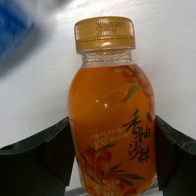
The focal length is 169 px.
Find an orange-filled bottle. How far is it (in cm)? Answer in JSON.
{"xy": [109, 93], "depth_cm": 10.0}
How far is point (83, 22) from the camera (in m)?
0.10
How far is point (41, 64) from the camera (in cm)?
17.2
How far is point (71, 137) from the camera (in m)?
0.12
